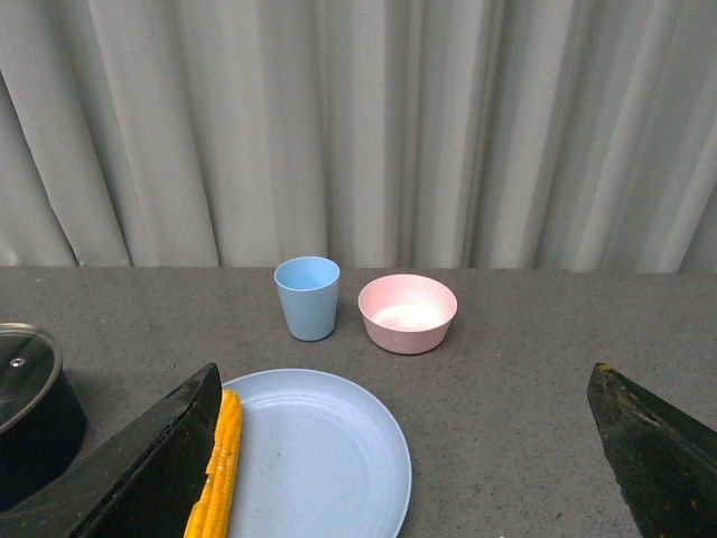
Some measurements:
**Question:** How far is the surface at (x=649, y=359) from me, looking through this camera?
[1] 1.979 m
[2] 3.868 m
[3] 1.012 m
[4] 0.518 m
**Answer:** [4] 0.518 m

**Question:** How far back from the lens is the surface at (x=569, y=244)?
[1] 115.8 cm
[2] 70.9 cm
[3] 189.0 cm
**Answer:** [2] 70.9 cm

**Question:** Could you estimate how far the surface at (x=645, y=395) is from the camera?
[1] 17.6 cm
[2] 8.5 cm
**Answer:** [2] 8.5 cm

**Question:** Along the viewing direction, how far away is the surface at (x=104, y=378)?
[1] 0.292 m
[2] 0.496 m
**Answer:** [2] 0.496 m

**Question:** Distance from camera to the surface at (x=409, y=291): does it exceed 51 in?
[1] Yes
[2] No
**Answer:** [2] No

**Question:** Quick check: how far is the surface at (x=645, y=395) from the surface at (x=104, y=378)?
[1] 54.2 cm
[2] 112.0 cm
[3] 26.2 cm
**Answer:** [1] 54.2 cm

